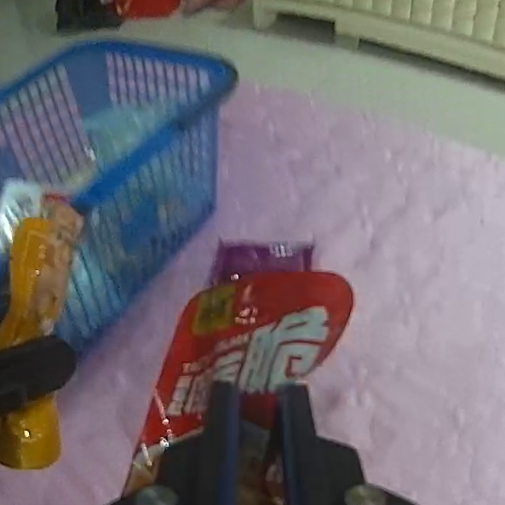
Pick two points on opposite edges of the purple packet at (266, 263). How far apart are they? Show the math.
True size ~ 7.2 cm
Edges: (214, 263), (312, 263)
Apparent size = 312 - 214 = 98 px
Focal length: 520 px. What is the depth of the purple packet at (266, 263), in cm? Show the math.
Depth = focal length * true size / apparent size = 520 * 7.2 / 98 = 38.2 cm
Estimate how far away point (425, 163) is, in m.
0.465
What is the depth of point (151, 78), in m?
0.390
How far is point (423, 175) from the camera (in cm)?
45.5
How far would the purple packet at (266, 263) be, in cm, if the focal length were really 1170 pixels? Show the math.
Depth = focal length * true size / apparent size = 1170 * 7.2 / 98 = 86.0 cm
